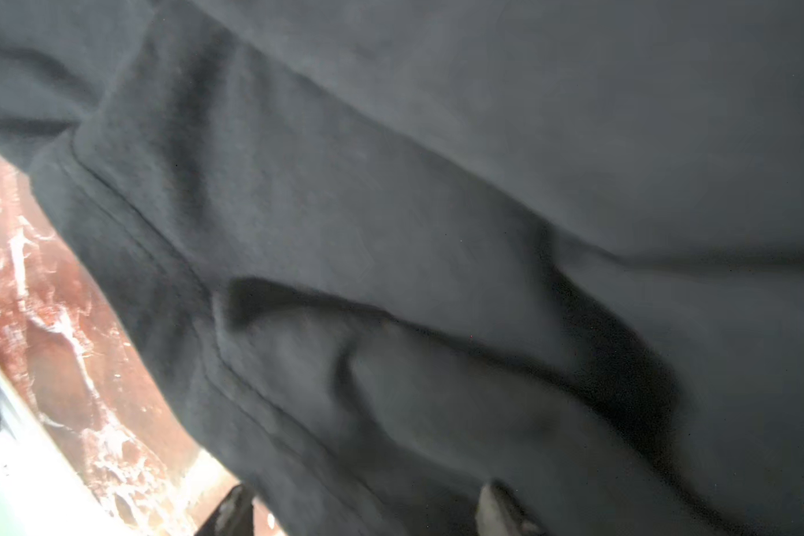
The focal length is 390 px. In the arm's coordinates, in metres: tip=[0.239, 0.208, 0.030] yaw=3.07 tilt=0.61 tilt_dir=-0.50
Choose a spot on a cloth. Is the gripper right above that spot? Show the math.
Cloth: at (365, 223)
Spot straight below the gripper: (398, 451)
Gap right in the image ≈ -0.004 m
Gap up in the image ≈ 0.062 m
Image right, in the arm's axes = (cos(yaw), sin(yaw)) = (cos(3.07), sin(3.07)) = (-0.997, 0.072)
Image up, in the arm's axes = (-sin(yaw), cos(yaw)) = (-0.072, -0.997)
Move = gap right * image right + gap up * image up = -0.004 * (-0.997, 0.072) + 0.062 * (-0.072, -0.997) = (0.000, -0.062) m
Goal = tip + move = (0.239, 0.208) + (0.000, -0.062) = (0.239, 0.146) m
Length of the move = sqrt(0.000^2 + (-0.062)^2) = 0.062 m
Lined up (within 0.02 m)? 0.062 >= 0.02, so no
